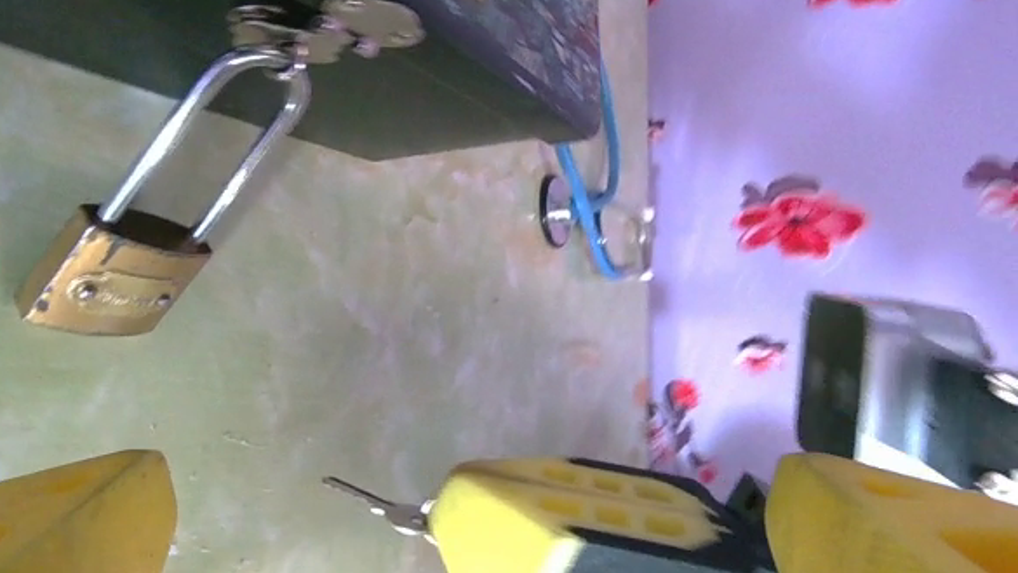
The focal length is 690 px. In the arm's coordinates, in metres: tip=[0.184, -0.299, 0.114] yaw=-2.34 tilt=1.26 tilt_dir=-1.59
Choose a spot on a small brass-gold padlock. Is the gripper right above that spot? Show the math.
Small brass-gold padlock: at (103, 281)
Going straight down, the gripper lands at: (10, 412)
Gap right in the image ≈ 0.003 m
Gap up in the image ≈ 0.026 m
Image right, in the arm's axes = (cos(yaw), sin(yaw)) = (cos(-2.34), sin(-2.34)) = (-0.696, -0.718)
Image up, in the arm's axes = (-sin(yaw), cos(yaw)) = (0.718, -0.696)
Move = gap right × image right + gap up × image up = 0.003 × (-0.696, -0.718) + 0.026 × (0.718, -0.696) = (0.017, -0.020) m
Goal = tip + move = (0.184, -0.299) + (0.017, -0.020) = (0.201, -0.319) m
Distance to move = √(0.017² + (-0.020)²) = 0.026 m
Lined up (within 0.02 m)? 0.026 ≥ 0.02, so no
